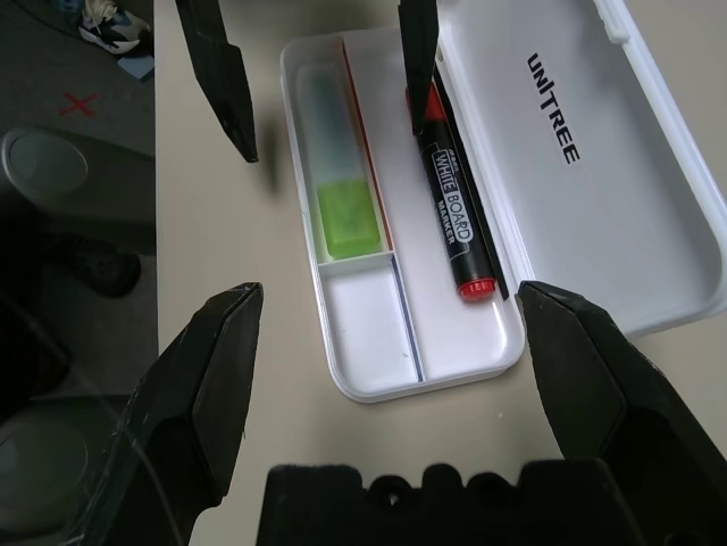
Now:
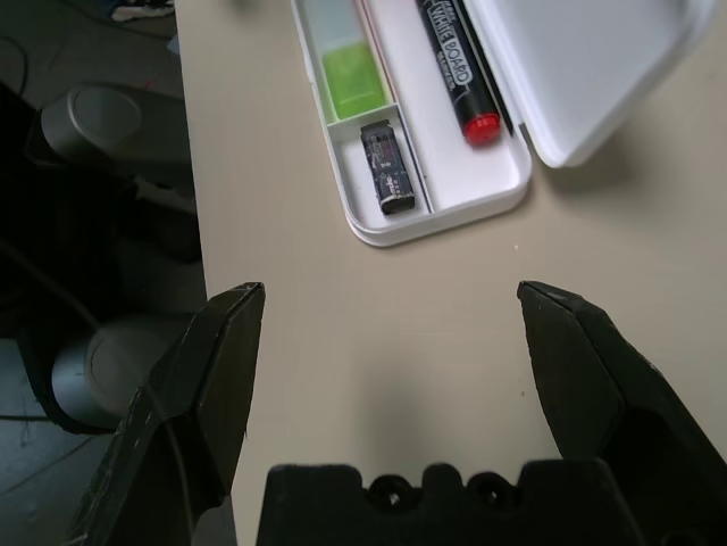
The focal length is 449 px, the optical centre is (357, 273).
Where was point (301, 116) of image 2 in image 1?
[287, 242]
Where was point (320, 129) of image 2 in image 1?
[307, 260]
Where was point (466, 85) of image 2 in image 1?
[466, 244]
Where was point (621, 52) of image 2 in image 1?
[636, 277]
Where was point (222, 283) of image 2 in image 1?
hidden
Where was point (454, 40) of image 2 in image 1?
[457, 193]
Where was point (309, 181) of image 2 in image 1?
[291, 319]
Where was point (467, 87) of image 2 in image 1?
[467, 245]
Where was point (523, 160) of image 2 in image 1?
[516, 333]
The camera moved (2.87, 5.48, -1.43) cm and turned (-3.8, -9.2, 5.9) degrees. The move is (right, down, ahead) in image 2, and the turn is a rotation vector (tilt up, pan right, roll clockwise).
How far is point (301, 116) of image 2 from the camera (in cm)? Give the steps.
Same point in image 1: (287, 242)
Lens distortion: small
With the camera's turn undone = (287, 242) rotated by (3.8, 9.2, -5.9) degrees = (355, 216)
Disparity in y = 216 - 116 = 100 px
Pixels from centre = 216 - 273 = -57 px
Depth = (focal length · move down - pixels from centre · move ahead) / disparity = (449 · 5.48 - (-57) · (-1.43)) / 100 = (2460.52 - 81.51) / 100 = 2379.01 / 100 = 23.8 cm
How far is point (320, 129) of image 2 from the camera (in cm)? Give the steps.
Same point in image 1: (307, 260)
Lens distortion: small
With the camera's turn undone = (307, 260) rotated by (3.8, 9.2, -5.9) degrees = (377, 232)
Disparity in y = 232 - 129 = 103 px
Pixels from centre = 232 - 273 = -41 px
Depth = (focal length · move down - pixels from centre · move ahead) / disparity = (449 · 5.48 - (-41) · (-1.43)) / 103 = (2460.52 - 58.63) / 103 = 2401.89 / 103 = 23.3 cm
